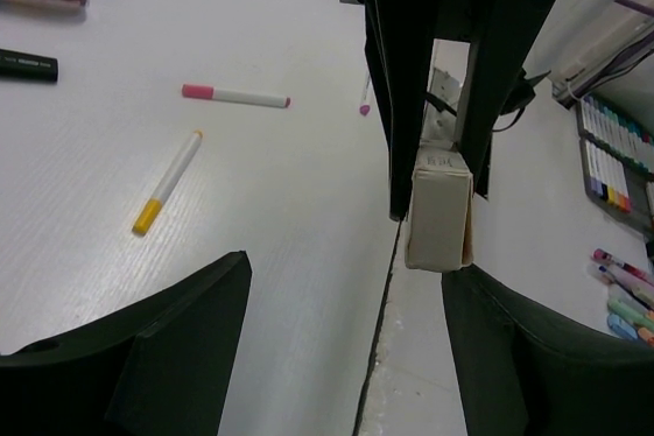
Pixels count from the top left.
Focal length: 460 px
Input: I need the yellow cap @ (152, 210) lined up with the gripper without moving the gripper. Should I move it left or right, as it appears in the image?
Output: Right.
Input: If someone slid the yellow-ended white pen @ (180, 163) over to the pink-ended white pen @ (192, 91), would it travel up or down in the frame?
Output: Up.
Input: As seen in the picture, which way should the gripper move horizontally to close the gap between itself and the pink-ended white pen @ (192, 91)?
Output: Left.
